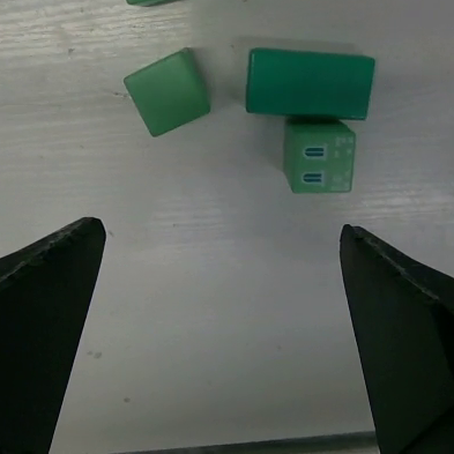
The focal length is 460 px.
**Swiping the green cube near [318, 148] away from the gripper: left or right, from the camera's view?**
right

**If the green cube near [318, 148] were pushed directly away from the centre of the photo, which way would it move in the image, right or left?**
right

